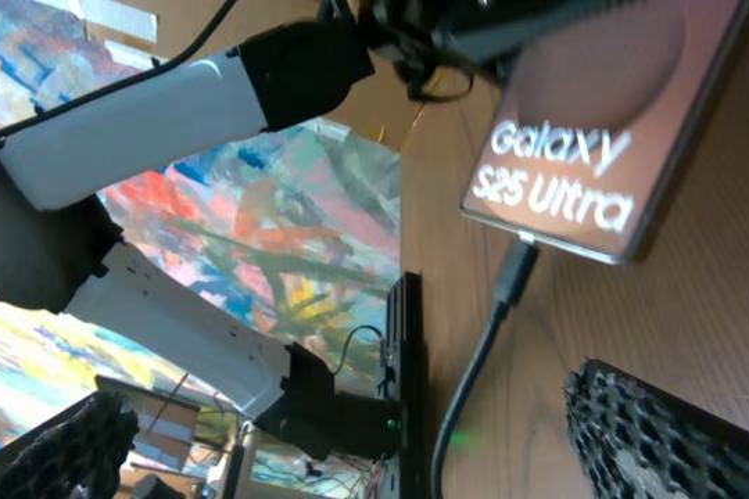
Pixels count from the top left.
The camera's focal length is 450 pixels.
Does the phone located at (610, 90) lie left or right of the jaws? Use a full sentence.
For alignment with the phone located at (610, 90), the direction of travel is right.
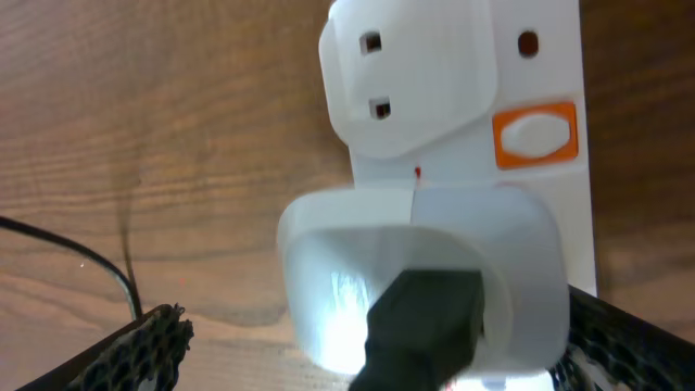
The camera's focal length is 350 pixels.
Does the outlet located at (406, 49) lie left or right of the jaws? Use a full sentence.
For alignment with the outlet located at (406, 49), the direction of travel is right.
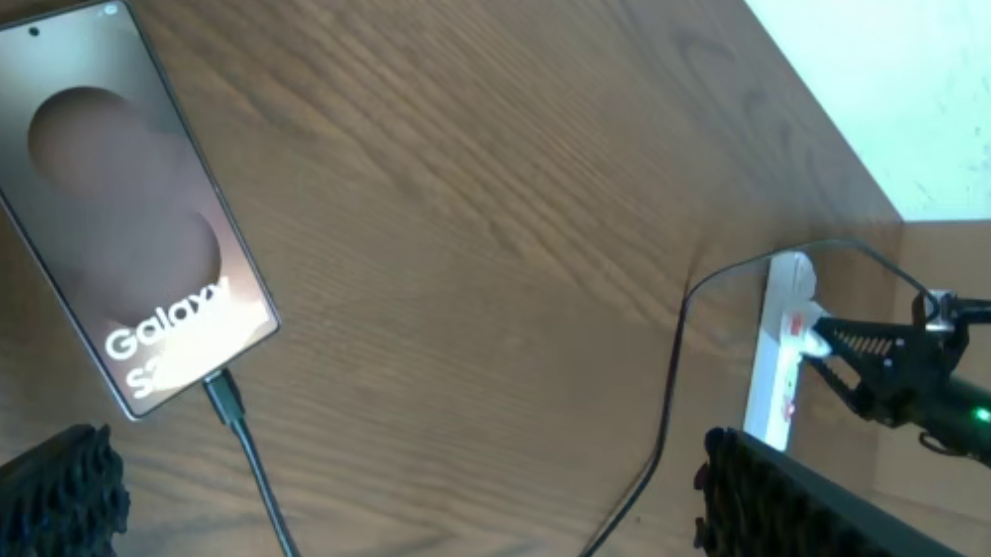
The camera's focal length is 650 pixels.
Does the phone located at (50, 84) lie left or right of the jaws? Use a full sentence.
For alignment with the phone located at (50, 84), the direction of travel is left.
